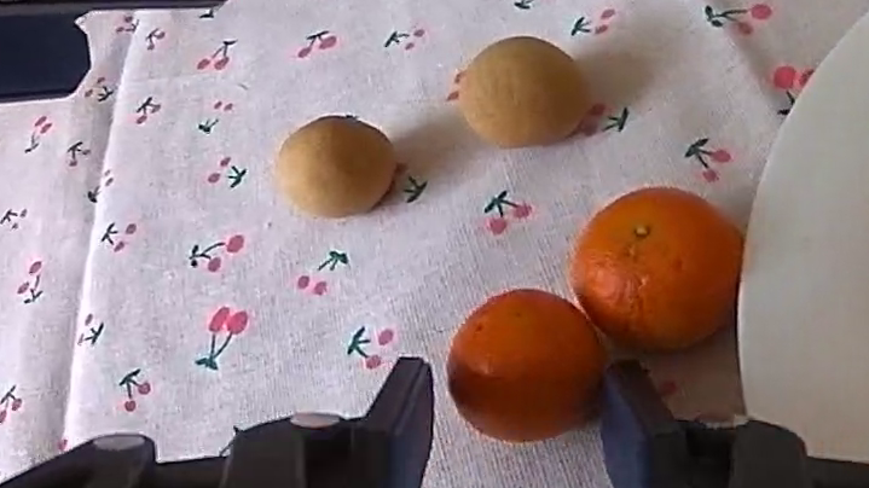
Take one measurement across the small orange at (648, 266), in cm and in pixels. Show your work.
Actual size ≈ 3.1 cm
Edge pixels: (571, 255), (739, 281)
Apparent size = √((739 - 571)² + (281 - 255)²) = 170 px
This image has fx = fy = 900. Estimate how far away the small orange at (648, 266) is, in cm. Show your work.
Depth = focal length · actual size / apparent size = 900 · 3.1 / 170 = 16.4 cm
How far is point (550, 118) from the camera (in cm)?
20.7
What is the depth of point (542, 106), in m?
0.205
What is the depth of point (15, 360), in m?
0.232
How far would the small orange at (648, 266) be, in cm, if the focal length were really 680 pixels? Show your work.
Depth = focal length · actual size / apparent size = 680 · 3.1 / 170 = 12.4 cm
